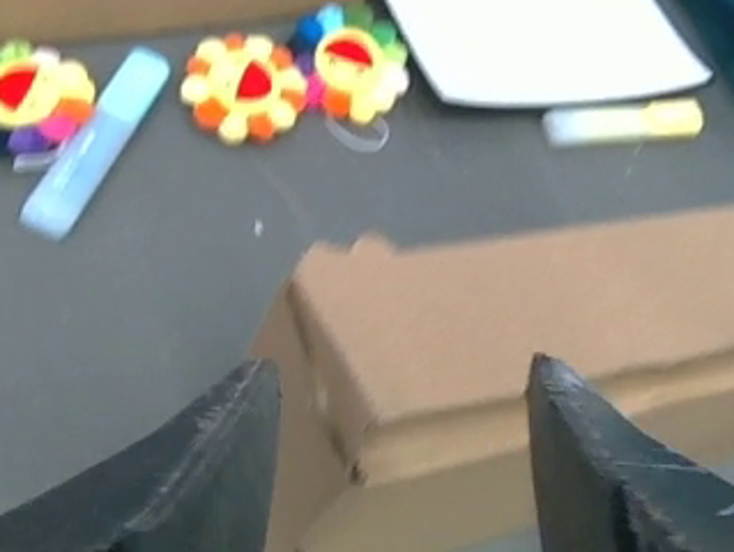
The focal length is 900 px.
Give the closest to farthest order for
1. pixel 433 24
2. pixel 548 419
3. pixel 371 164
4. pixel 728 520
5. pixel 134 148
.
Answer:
pixel 728 520 → pixel 548 419 → pixel 134 148 → pixel 371 164 → pixel 433 24

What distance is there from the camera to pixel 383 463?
236 mm

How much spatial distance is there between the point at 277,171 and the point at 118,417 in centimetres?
16.1

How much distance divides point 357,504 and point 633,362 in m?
0.088

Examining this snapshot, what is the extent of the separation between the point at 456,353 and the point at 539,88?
0.354 meters

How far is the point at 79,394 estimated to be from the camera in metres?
0.397

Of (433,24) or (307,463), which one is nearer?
(307,463)

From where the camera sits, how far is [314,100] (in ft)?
1.675

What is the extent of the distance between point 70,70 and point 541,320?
0.312 m

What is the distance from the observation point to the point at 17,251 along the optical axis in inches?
16.61

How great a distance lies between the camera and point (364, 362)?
0.228m

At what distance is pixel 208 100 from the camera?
18.85 inches

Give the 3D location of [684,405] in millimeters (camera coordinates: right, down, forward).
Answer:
(101, 41, 281)

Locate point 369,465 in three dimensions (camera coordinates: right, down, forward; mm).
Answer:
(1, 49, 233)

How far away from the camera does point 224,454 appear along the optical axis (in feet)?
0.344

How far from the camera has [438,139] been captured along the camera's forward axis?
531mm

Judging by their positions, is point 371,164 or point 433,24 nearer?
point 371,164

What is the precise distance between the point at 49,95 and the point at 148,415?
16.8cm

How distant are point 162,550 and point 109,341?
34.7 cm

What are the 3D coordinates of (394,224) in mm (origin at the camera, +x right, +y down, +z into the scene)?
(15, -28, 491)

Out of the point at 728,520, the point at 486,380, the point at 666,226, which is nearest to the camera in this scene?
the point at 728,520

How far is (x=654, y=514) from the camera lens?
0.271 ft

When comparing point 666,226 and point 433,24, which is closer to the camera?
point 666,226
